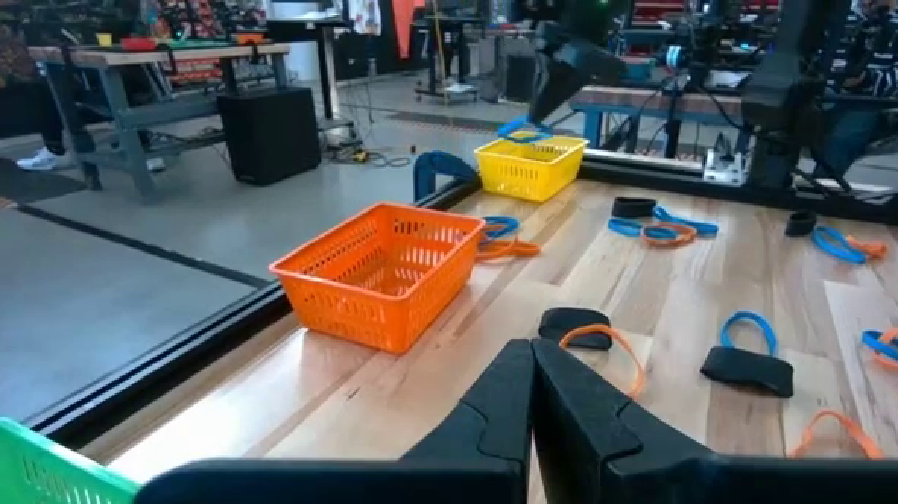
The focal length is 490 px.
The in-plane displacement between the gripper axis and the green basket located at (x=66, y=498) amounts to eight inches to the left and four inches down.
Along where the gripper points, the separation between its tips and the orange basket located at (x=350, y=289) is eight inches.
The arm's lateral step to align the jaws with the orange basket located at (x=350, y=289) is four inches to the left.
